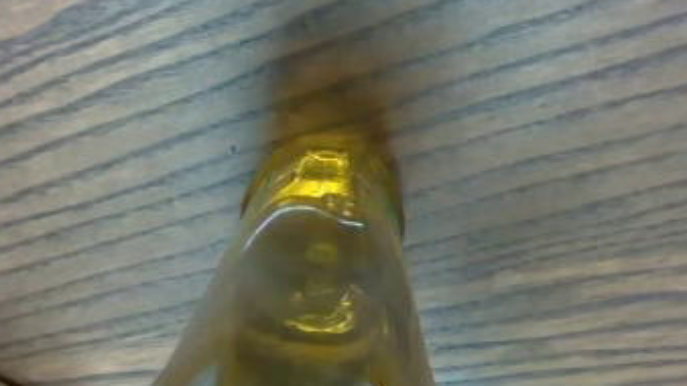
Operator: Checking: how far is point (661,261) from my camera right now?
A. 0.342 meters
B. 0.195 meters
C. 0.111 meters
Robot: B
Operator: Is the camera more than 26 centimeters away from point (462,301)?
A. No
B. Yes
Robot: A
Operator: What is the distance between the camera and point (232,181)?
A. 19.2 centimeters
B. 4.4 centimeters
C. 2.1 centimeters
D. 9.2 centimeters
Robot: A
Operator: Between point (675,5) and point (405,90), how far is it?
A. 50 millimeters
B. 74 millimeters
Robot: B
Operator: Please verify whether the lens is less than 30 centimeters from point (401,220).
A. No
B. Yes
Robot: B
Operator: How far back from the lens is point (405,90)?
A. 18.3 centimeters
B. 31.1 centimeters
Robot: A
